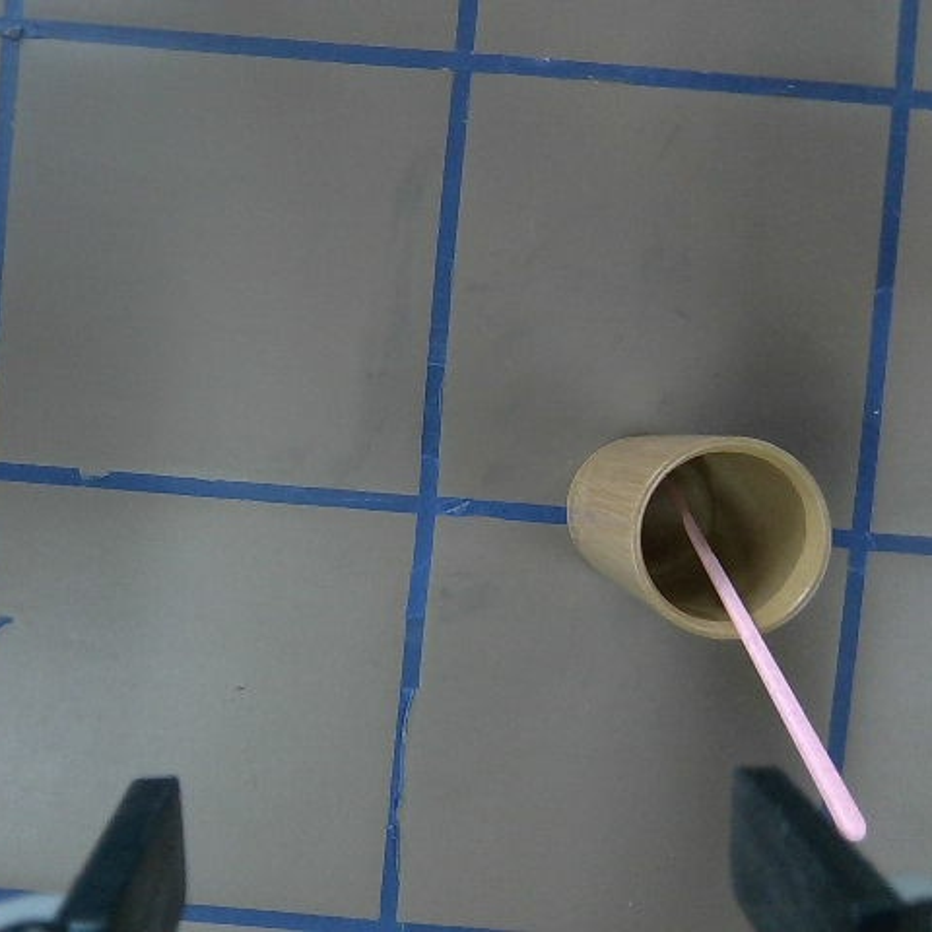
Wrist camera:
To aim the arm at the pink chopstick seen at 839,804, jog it 136mm to the right and 67mm down.
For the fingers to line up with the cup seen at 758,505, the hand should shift 160mm to the right.
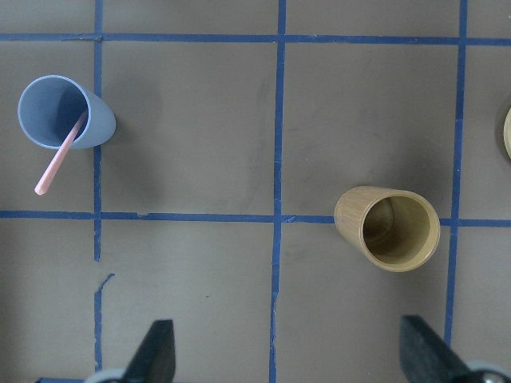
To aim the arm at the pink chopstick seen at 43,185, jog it 189mm to the left and 46mm up.
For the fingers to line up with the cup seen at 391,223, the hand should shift 161mm to the right.
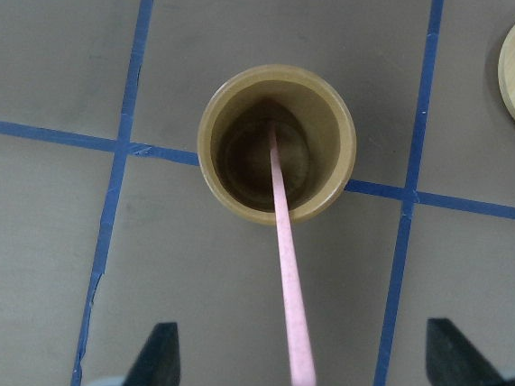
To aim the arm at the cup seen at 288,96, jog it 1mm to the left and 97mm up.
